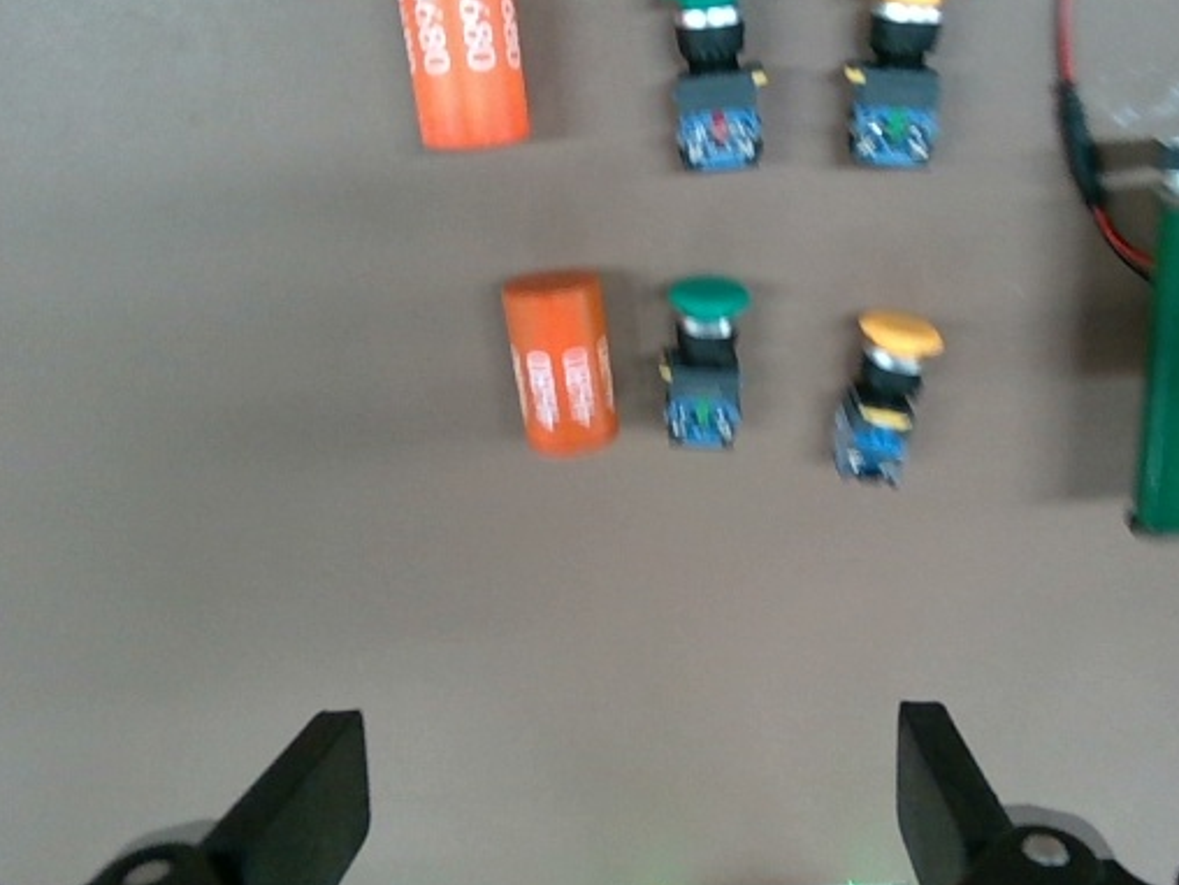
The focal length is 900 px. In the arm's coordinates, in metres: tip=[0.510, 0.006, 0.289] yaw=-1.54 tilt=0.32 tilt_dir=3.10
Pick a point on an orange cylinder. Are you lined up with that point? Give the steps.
Orange cylinder: pixel (458, 5)
Spot straight below the gripper: (683, 284)
Gap right in the picture ≈ -0.084 m
Gap up in the picture ≈ 0.122 m
Picture right, in the arm's axes = (cos(yaw), sin(yaw)) = (cos(-1.54), sin(-1.54)) = (0.031, -1.000)
Picture up, in the arm's axes = (-sin(yaw), cos(yaw)) = (1.000, 0.031)
Move = gap right × picture right + gap up × picture up = -0.084 × (0.031, -1.000) + 0.122 × (1.000, 0.031) = (0.119, 0.088) m
New position = tip + move = (0.510, 0.006) + (0.119, 0.088) = (0.629, 0.094) m
Length of the move = √(0.119² + 0.088²) = 0.148 m
Lined up (within 0.02 m)? 0.148 ≥ 0.02, so no
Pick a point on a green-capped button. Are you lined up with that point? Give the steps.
Green-capped button: pixel (699, 296)
Spot straight below the gripper: (683, 284)
Gap right in the picture ≈ 0.008 m
Gap up in the picture ≈ -0.004 m
Picture right, in the arm's axes = (cos(yaw), sin(yaw)) = (cos(-1.54), sin(-1.54)) = (0.031, -1.000)
Picture up, in the arm's axes = (-sin(yaw), cos(yaw)) = (1.000, 0.031)
Move = gap right × picture right + gap up × picture up = 0.008 × (0.031, -1.000) + (-0.004) × (1.000, 0.031) = (-0.004, -0.008) m
New position = tip + move = (0.510, 0.006) + (-0.004, -0.008) = (0.506, -0.002) m
Length of the move = √((-0.004)² + (-0.008)²) = 0.009 m
Lined up (within 0.02 m)? 0.009 < 0.02, so yes
